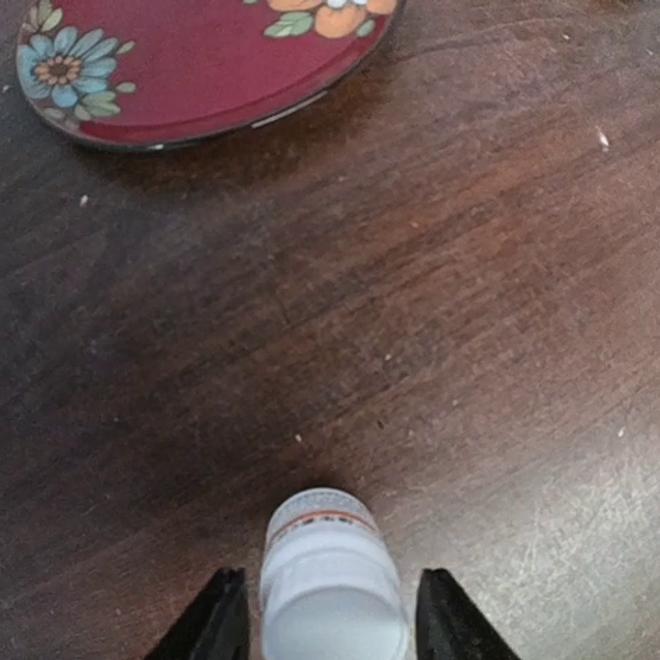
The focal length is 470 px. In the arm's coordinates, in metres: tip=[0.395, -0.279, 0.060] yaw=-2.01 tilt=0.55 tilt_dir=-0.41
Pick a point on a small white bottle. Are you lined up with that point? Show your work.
Small white bottle: pixel (332, 603)
Spot straight below the gripper: (333, 592)
Offset right in the image ≈ -0.001 m
Offset up in the image ≈ 0.004 m
Image right, in the arm's axes = (cos(yaw), sin(yaw)) = (cos(-2.01), sin(-2.01)) = (-0.425, -0.905)
Image up, in the arm's axes = (-sin(yaw), cos(yaw)) = (0.905, -0.425)
Move = offset right × image right + offset up × image up = -0.001 × (-0.425, -0.905) + 0.004 × (0.905, -0.425) = (0.004, -0.001) m
Target = tip + move = (0.395, -0.279) + (0.004, -0.001) = (0.399, -0.280) m
Length of the move = √(0.004² + (-0.001)²) = 0.004 m
Lined up (within 0.02 m)? 0.004 < 0.02, so yes
